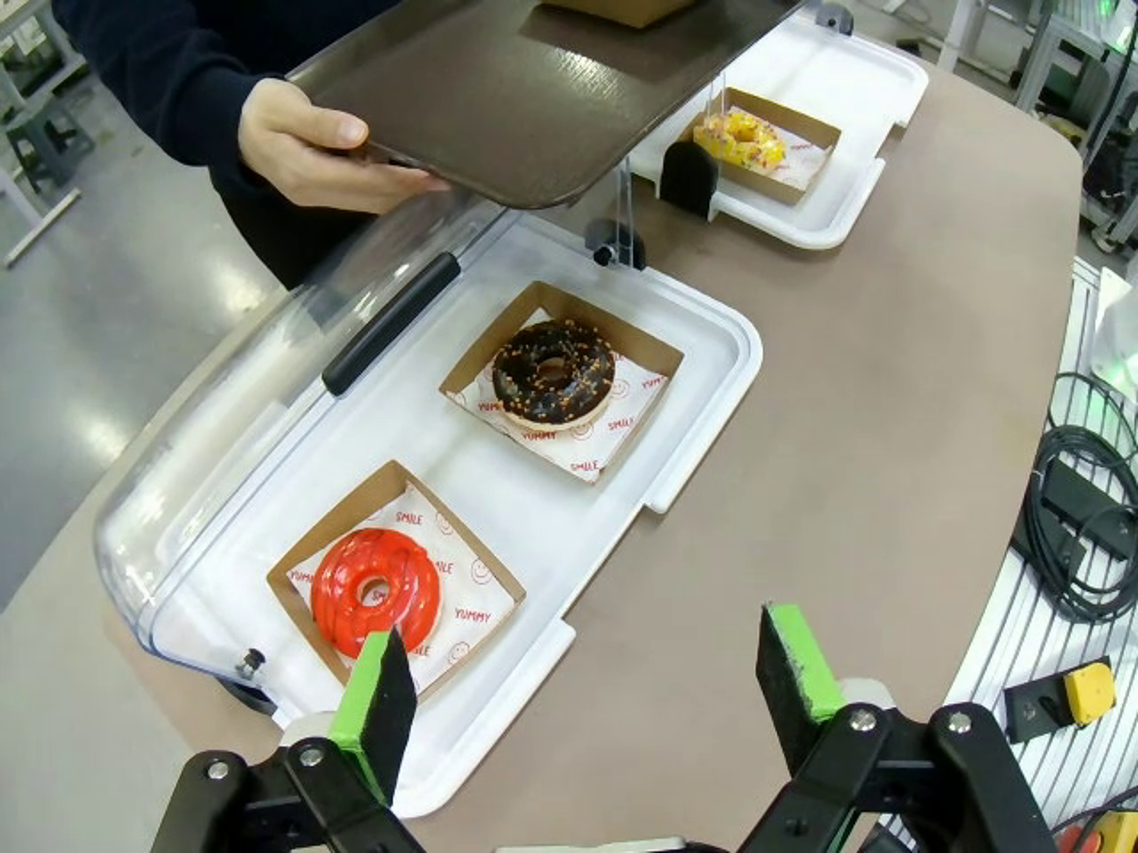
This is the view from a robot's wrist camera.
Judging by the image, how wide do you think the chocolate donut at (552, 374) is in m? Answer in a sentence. Measured across, the chocolate donut at (552, 374) comes to 0.091 meters.
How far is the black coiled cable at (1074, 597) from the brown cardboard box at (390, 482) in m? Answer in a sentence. The real-world distance between the black coiled cable at (1074, 597) and the brown cardboard box at (390, 482) is approximately 0.686 meters.
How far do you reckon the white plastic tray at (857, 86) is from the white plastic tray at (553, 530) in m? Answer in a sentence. The distance separating the white plastic tray at (857, 86) and the white plastic tray at (553, 530) is roughly 0.689 meters.
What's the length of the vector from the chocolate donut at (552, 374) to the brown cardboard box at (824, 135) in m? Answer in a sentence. The brown cardboard box at (824, 135) lies at a distance from the chocolate donut at (552, 374) of about 0.423 meters.
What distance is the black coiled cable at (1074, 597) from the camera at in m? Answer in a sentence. The black coiled cable at (1074, 597) is at a depth of 0.517 meters.
